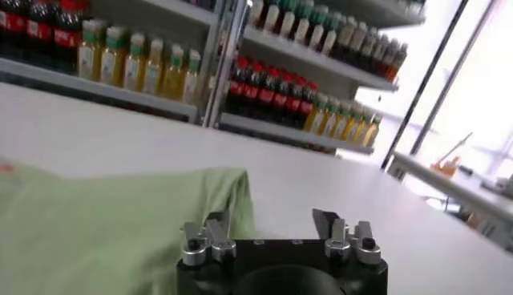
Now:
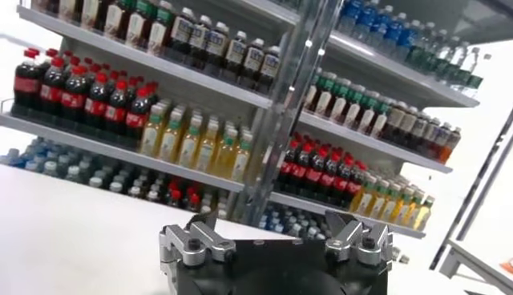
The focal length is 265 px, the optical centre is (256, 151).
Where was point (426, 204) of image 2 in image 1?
[374, 121]
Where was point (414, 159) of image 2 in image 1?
[363, 78]
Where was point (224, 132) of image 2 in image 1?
[169, 52]
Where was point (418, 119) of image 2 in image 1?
[367, 36]
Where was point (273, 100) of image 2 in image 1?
[218, 15]
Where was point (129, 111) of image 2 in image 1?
[56, 26]
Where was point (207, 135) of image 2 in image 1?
[151, 55]
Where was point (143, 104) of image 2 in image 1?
[71, 19]
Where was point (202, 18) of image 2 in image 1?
out of view
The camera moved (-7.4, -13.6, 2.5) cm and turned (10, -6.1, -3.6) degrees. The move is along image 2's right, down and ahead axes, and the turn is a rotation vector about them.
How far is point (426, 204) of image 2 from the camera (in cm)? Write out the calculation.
Match in image 1: (374, 121)
Lens distortion: small
Corrected for the turn = (374, 121) rotated by (-10, 6.1, 3.6) degrees = (410, 176)
Disparity in y = 176 - 204 = -28 px
Pixels from centre = 176 - 151 = 25 px
Depth = (focal length × move down - pixels from centre × move ahead) / disparity = (265 × (-13.6) - 25 × 2.5) / (-28) = (-3604 - 62.5) / (-28) = -3666.5 / (-28) = 130.9 cm
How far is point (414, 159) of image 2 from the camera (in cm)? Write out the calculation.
Match in image 1: (363, 78)
Lens distortion: small
Corrected for the turn = (363, 78) rotated by (-10, 6.1, 3.6) degrees = (397, 131)
Disparity in y = 131 - 159 = -28 px
Pixels from centre = 131 - 151 = -20 px
Depth = (focal length × move down - pixels from centre × move ahead) / disparity = (265 × (-13.6) - (-20) × 2.5) / (-28) = (-3604 - (-50)) / (-28) = -3554 / (-28) = 126.9 cm
